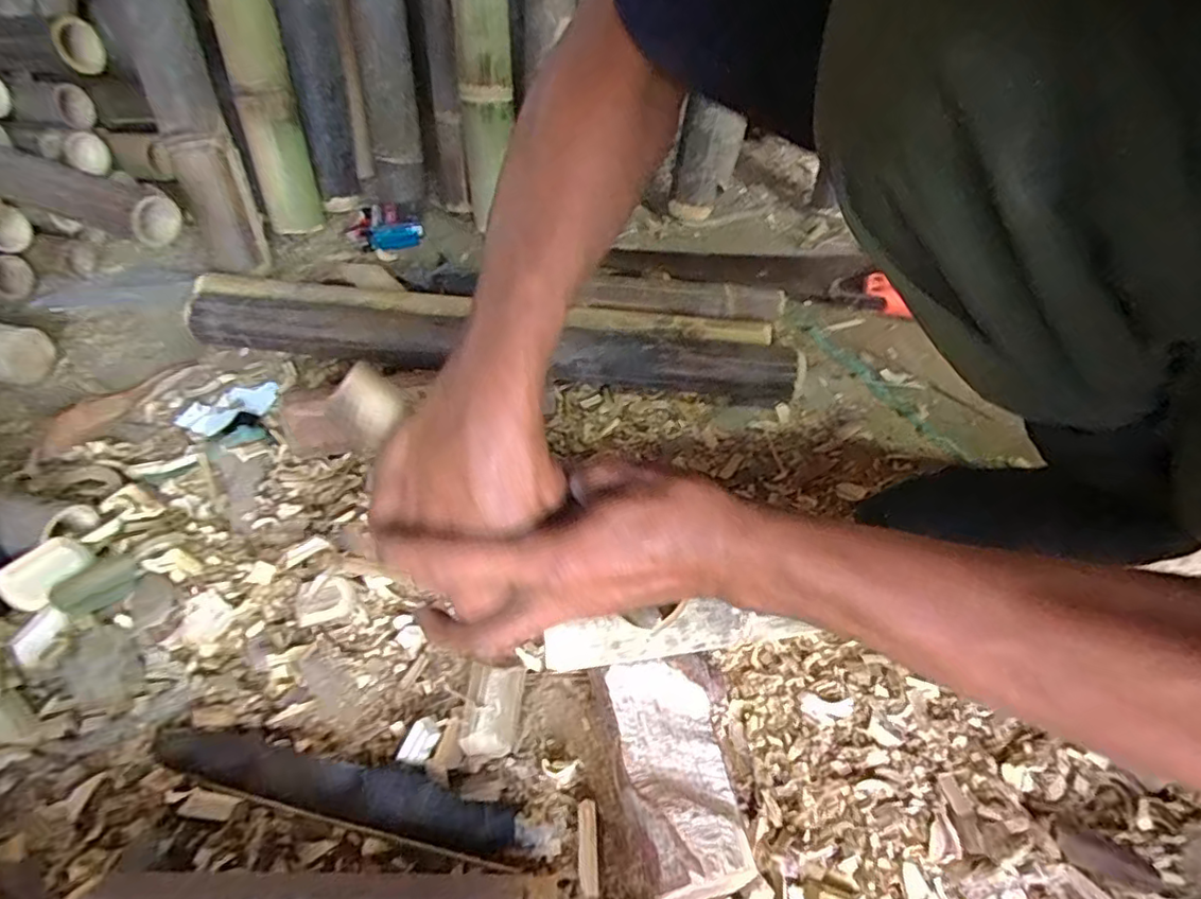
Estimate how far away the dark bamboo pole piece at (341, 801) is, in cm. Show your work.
Edge pixels: (155, 741), (517, 834)
Actual size ≈ 24.9 cm
Apparent size = √((517 − 155)² + (834 − 741)²) = 374 px
Focal length ≈ 620 px
Distance from the camera = focal length × actual size / apparent size = 620 × 24.9 / 374 = 41.3 cm
